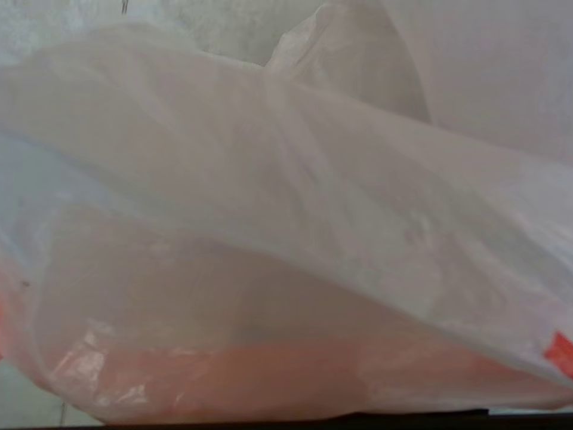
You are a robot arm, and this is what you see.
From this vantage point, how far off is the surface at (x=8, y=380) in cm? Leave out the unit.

38.1

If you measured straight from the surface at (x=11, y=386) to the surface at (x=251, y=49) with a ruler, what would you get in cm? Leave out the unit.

40.1

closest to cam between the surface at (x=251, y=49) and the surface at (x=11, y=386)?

surface at (x=251, y=49)

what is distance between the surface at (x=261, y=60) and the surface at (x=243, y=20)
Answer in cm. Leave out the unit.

3.2

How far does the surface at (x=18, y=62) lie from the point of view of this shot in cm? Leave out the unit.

28.3

